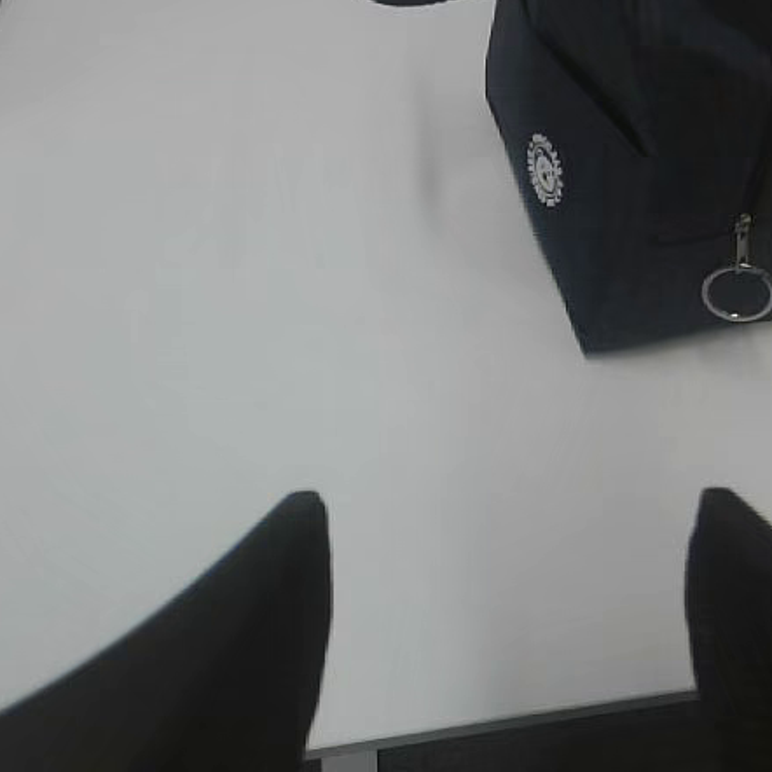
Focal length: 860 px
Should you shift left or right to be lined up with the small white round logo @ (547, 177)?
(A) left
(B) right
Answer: B
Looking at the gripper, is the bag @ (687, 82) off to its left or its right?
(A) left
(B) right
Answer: B
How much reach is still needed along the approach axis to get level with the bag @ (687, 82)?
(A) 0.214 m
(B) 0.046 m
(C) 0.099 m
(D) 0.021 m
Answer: A
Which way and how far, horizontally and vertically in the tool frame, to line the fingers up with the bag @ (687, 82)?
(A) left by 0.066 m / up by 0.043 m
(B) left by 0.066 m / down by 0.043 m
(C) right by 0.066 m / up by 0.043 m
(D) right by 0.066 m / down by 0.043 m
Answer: C
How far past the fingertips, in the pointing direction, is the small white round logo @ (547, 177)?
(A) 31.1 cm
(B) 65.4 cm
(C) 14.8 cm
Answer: A
